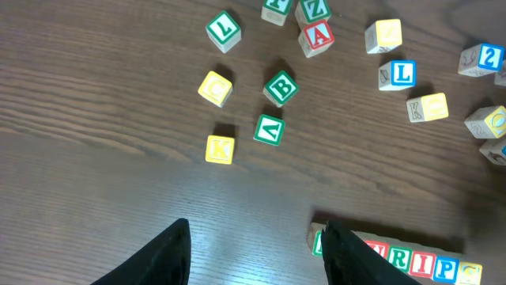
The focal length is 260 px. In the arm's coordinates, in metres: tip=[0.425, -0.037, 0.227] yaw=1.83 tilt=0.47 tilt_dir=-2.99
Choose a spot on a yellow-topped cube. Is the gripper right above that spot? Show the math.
Yellow-topped cube: pixel (215, 90)
Going straight down, the gripper lands at: (243, 171)
Offset right in the image ≈ -0.034 m
Offset up in the image ≈ 0.096 m
Image right, in the arm's axes = (cos(yaw), sin(yaw)) = (cos(1.83), sin(1.83)) = (-0.256, 0.967)
Image up, in the arm's axes = (-sin(yaw), cos(yaw)) = (-0.967, -0.256)
Move = offset right * image right + offset up * image up = -0.034 * (-0.256, 0.967) + 0.096 * (-0.967, -0.256) = (-0.084, -0.057) m
Goal = tip + move = (0.425, -0.037) + (-0.084, -0.057) = (0.341, -0.094) m
Distance to move = sqrt((-0.084)^2 + (-0.057)^2) = 0.102 m
Lined up (within 0.02 m)? 0.102 >= 0.02, so no
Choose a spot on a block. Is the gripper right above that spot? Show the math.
Block: pixel (480, 62)
Going straight down, the gripper lands at: (243, 171)
Offset right in the image ≈ 0.283 m
Offset up in the image ≈ 0.136 m
Image right, in the arm's axes = (cos(yaw), sin(yaw)) = (cos(1.83), sin(1.83)) = (-0.256, 0.967)
Image up, in the arm's axes = (-sin(yaw), cos(yaw)) = (-0.967, -0.256)
Move = offset right * image right + offset up * image up = 0.283 * (-0.256, 0.967) + 0.136 * (-0.967, -0.256) = (-0.204, 0.239) m
Goal = tip + move = (0.425, -0.037) + (-0.204, 0.239) = (0.221, 0.202) m
Distance to move = sqrt((-0.204)^2 + 0.239^2) = 0.314 m
Lined up (within 0.02 m)? 0.314 >= 0.02, so no
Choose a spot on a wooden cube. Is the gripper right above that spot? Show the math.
Wooden cube: pixel (485, 123)
Going straight down, the gripper lands at: (243, 171)
Offset right in the image ≈ 0.292 m
Offset up in the image ≈ 0.064 m
Image right, in the arm's axes = (cos(yaw), sin(yaw)) = (cos(1.83), sin(1.83)) = (-0.256, 0.967)
Image up, in the arm's axes = (-sin(yaw), cos(yaw)) = (-0.967, -0.256)
Move = offset right * image right + offset up * image up = 0.292 * (-0.256, 0.967) + 0.064 * (-0.967, -0.256) = (-0.137, 0.266) m
Goal = tip + move = (0.425, -0.037) + (-0.137, 0.266) = (0.288, 0.229) m
Distance to move = sqrt((-0.137)^2 + 0.266^2) = 0.299 m
Lined up (within 0.02 m)? 0.299 >= 0.02, so no
